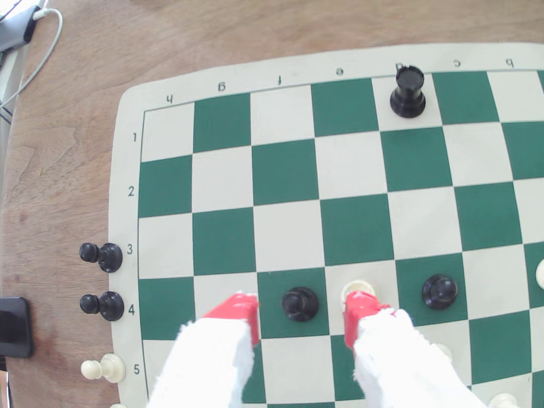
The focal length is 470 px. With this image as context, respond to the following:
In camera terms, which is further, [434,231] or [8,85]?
[8,85]

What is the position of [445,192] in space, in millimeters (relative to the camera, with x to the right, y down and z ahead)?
(94, -6, 242)

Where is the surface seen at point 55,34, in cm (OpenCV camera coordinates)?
(-19.9, -15.3, 34.6)

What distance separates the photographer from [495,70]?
25.3 cm

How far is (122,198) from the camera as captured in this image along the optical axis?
0.932 feet

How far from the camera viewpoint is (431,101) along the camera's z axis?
0.257 m

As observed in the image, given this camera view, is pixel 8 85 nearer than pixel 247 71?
No

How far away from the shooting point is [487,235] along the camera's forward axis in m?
0.231

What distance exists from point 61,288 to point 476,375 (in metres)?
0.264

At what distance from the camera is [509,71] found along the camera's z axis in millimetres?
250

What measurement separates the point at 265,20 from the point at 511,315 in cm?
24.2

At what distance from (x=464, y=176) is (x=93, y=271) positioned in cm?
23.4

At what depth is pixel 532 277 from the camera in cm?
21.9

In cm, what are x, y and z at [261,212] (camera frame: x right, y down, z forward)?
(-0.6, 0.5, 26.1)

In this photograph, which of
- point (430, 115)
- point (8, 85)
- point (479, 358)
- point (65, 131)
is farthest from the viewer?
point (8, 85)

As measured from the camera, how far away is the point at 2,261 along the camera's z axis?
0.300 meters

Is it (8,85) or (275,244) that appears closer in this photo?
(275,244)

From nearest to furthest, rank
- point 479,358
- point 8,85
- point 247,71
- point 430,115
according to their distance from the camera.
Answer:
1. point 479,358
2. point 430,115
3. point 247,71
4. point 8,85

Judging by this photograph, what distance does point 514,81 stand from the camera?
24.8cm

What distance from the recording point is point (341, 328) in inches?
9.30

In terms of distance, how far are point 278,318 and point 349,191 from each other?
0.079 meters

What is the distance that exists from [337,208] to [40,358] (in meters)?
0.230

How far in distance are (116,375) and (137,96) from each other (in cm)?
18.5
